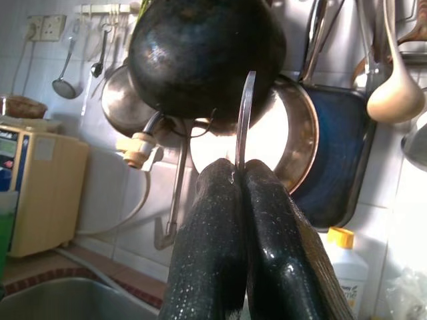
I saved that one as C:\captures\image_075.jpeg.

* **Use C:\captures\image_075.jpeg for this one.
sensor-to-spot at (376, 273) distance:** 46.4 cm.
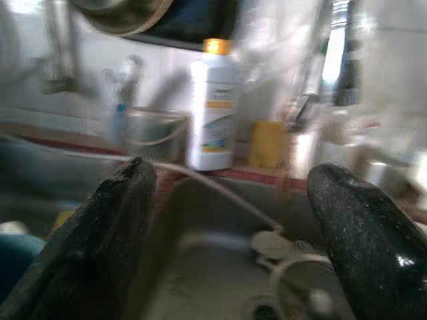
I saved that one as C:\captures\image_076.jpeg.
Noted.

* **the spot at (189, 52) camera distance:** 51.5 cm.
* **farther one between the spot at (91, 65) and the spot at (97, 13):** The spot at (91, 65).
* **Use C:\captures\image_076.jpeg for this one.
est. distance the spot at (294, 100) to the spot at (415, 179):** 24.2 cm.
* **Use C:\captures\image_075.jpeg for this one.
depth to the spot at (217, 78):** 43.1 cm.
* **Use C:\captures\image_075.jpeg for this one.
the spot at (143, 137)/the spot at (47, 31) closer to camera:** The spot at (143, 137).
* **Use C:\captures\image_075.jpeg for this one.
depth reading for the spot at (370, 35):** 49.0 cm.
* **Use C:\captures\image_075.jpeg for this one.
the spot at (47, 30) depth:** 82.8 cm.
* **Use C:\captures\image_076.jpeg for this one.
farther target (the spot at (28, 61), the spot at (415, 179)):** The spot at (28, 61).
